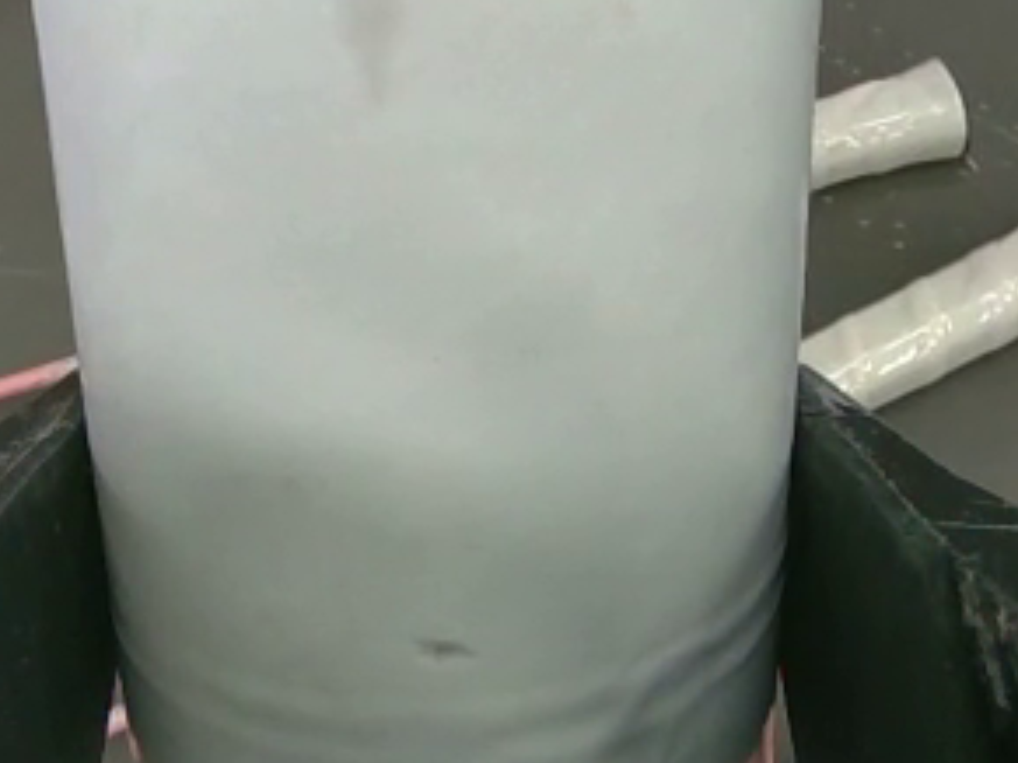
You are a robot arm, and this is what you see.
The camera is 36.6 cm above the floor.
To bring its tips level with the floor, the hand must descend 23.8 cm.
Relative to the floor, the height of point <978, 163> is 0.0 cm.
